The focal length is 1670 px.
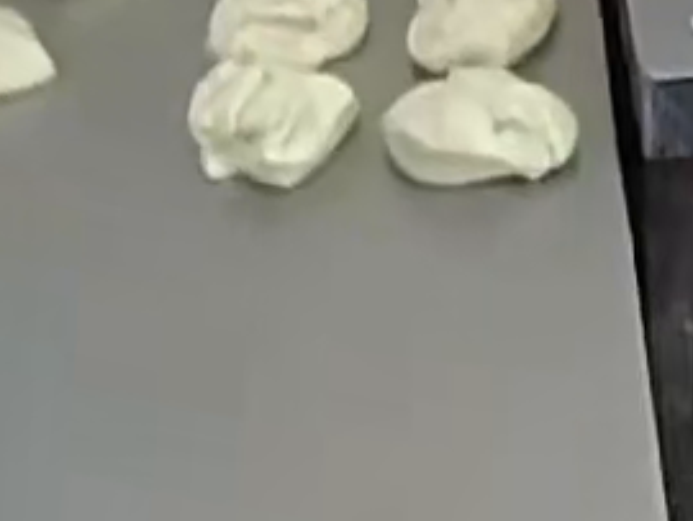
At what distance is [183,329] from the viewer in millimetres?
1115

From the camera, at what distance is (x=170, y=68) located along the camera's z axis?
3.564 feet

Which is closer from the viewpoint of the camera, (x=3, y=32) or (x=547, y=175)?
(x=547, y=175)

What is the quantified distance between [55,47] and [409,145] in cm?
26.1

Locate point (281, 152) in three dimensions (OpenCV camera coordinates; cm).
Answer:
(-3.7, -6.1, 94.9)

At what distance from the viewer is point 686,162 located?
3.041 ft

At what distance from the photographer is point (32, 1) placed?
3.563ft

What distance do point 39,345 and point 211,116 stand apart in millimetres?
240

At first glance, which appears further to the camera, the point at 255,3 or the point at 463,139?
the point at 255,3

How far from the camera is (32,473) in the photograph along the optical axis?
45.07 inches

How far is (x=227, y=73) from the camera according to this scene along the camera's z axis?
1.01 metres

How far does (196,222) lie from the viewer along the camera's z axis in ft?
3.58

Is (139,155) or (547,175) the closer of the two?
(547,175)

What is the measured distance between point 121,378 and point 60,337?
5.0 cm

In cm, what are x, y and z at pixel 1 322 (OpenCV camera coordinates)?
(-22.4, 4.0, 110.0)

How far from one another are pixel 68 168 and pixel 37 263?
6.7 cm

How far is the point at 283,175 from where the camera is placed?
0.96m

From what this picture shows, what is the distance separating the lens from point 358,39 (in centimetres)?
105.8

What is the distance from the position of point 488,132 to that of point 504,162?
0.02m

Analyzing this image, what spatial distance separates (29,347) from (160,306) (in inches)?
3.51

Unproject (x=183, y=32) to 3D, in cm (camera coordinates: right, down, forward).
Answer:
(-10.6, -14.9, 110.1)
